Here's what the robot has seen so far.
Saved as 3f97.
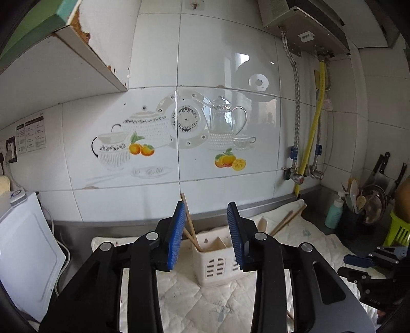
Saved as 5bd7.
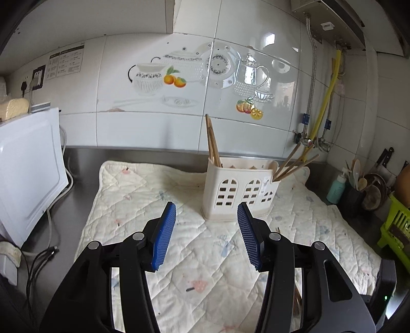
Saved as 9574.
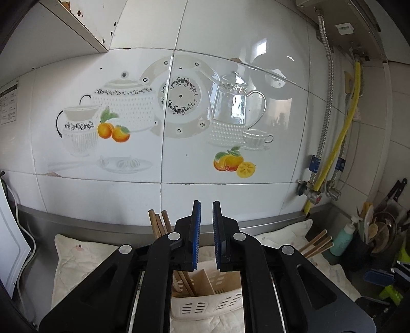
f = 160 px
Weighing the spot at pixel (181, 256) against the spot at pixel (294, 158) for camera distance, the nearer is the spot at pixel (181, 256).
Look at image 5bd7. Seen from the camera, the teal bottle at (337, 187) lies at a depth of 493 millimeters.
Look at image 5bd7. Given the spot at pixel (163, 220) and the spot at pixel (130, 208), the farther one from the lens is the spot at pixel (130, 208).
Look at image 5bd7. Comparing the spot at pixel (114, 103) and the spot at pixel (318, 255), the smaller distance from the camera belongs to the spot at pixel (318, 255).
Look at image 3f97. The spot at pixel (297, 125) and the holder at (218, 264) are 464 millimeters apart.
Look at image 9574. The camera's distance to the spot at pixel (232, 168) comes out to 327 millimeters.
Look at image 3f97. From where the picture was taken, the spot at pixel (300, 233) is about 478 millimeters away.
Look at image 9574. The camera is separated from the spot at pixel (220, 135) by 296 millimeters.
